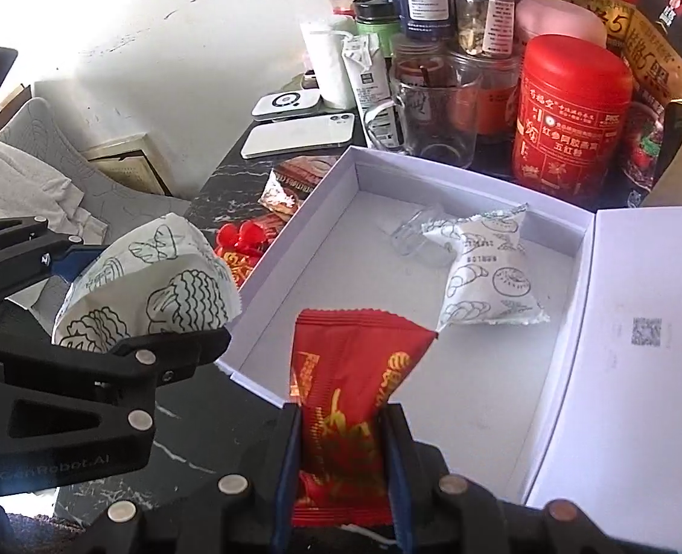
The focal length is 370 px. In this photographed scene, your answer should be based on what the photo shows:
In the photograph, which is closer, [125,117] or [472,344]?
[472,344]

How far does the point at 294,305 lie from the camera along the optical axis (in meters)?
0.305

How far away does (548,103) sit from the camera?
24.5 centimetres

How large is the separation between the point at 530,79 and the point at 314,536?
388 mm

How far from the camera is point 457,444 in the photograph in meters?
0.219

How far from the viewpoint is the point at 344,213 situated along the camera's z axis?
35.4cm

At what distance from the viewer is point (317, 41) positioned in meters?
0.398

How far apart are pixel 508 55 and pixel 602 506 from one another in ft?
1.254

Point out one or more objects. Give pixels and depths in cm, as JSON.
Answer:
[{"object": "red snack packet", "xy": [349, 374], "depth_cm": 10.5}]

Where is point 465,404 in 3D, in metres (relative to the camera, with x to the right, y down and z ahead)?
(0.085, 0.086, 0.233)

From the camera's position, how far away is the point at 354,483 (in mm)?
99

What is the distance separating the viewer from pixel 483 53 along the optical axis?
0.995 ft

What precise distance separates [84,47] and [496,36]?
85.8cm

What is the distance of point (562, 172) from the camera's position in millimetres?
282

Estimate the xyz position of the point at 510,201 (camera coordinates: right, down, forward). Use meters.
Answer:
(0.140, -0.065, 0.281)

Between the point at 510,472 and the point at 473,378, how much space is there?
72mm

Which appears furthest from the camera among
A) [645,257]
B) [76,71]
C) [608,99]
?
[76,71]

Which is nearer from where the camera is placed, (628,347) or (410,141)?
(628,347)
